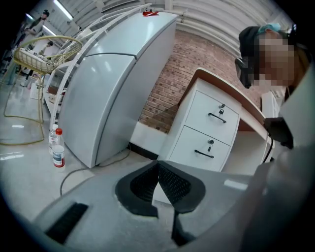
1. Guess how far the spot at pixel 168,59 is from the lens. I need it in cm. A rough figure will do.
89 centimetres
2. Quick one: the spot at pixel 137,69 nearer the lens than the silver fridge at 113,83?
No
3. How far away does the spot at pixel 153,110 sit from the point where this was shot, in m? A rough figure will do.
0.89 metres
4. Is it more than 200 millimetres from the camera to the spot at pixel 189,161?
Yes
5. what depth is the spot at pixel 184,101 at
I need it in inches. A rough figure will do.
20 inches
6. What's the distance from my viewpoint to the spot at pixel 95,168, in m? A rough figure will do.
0.35 metres
